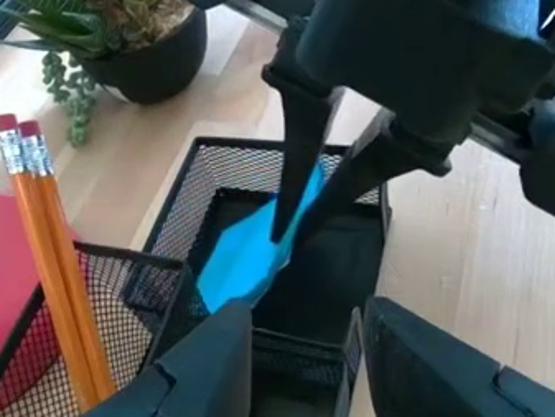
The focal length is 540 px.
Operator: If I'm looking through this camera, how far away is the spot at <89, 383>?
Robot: roughly 188 millimeters
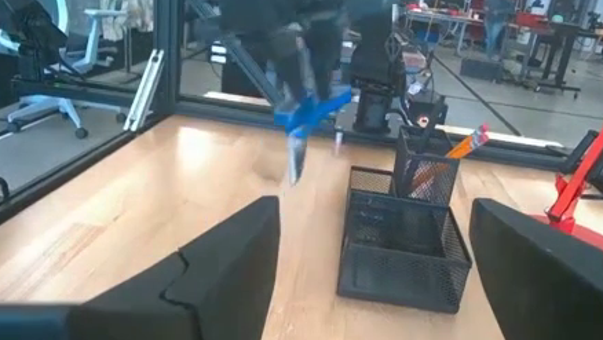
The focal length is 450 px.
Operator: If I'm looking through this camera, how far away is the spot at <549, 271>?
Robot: roughly 71 millimeters
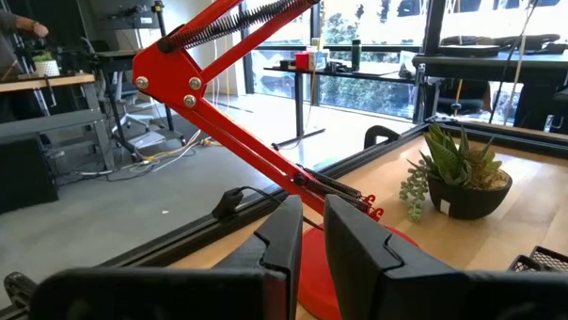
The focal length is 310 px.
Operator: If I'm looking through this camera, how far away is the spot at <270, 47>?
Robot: roughly 4813 millimeters
